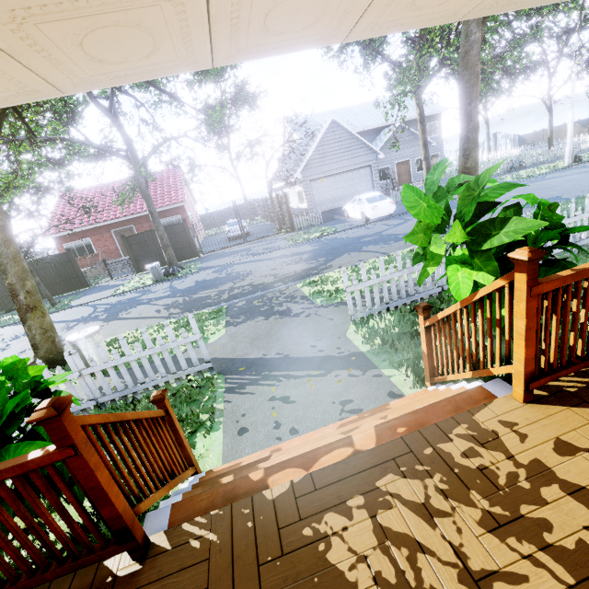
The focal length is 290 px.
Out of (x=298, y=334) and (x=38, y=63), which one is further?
(x=298, y=334)

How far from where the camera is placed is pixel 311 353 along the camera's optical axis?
516cm

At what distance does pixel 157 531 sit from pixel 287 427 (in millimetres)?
1809

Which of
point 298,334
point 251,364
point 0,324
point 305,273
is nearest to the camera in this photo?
point 251,364

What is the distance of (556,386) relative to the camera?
2.27 m

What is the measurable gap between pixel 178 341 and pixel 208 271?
10.5m

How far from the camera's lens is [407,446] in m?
2.10

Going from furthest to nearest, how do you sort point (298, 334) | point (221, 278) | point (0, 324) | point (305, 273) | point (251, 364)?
point (0, 324) > point (221, 278) > point (305, 273) > point (298, 334) > point (251, 364)

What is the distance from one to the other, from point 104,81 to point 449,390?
12.5 feet

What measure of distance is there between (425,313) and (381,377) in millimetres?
1294

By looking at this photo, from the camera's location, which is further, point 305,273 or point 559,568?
point 305,273

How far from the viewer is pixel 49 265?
17797mm

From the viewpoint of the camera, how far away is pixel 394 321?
5309 mm

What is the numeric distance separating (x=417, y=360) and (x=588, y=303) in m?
2.31

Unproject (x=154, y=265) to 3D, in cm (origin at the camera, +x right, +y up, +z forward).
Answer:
(-728, 150, 1528)

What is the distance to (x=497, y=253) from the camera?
2951 mm

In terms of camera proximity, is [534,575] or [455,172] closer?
[534,575]

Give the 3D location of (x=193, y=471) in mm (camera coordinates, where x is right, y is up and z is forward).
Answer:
(-1034, -1818, 3021)

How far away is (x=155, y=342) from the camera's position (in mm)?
7383

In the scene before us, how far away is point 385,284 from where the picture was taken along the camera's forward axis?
5633mm

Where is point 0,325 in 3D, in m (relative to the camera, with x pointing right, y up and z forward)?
(-14.70, -1.54, 14.72)

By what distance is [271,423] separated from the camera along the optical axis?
3.72 m

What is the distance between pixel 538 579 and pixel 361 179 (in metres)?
23.8
